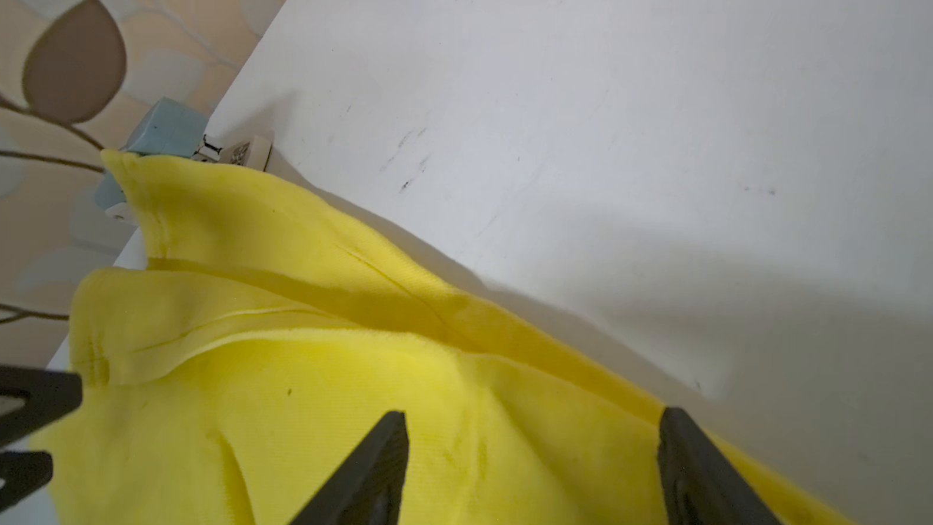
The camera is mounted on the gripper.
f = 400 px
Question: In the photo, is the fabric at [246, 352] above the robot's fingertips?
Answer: Yes.

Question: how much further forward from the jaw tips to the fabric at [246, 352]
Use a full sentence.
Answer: In the pointing direction, the distance still to close between the jaws and the fabric is 8.6 centimetres.

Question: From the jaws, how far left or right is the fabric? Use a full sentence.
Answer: For the fingers to line up with the fabric, the hand should shift 14.3 centimetres left.

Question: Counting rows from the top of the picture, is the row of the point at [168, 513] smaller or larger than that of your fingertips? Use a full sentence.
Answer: The row number is larger for the point at [168, 513].

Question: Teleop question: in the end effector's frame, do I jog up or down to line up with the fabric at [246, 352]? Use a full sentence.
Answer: To aim directly at the fabric at [246, 352], the end effector must shift, in its own frame, down.

